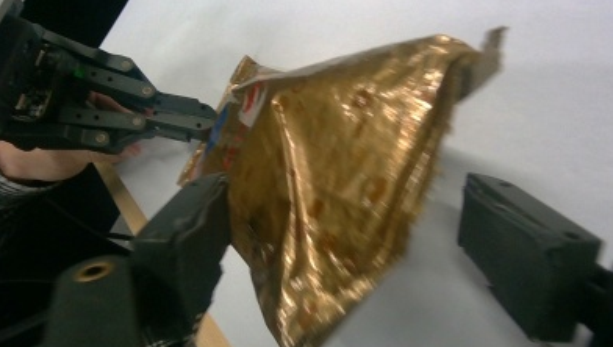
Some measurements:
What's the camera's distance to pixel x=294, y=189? About 9.8 cm.
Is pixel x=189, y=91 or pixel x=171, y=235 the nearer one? Pixel x=171, y=235, it seems.
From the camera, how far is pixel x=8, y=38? Around 18.3 cm.
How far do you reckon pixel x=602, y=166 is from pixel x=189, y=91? That's roughly 25.5 cm.
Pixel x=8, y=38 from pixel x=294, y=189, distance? Roughly 19.2 cm in a straight line.
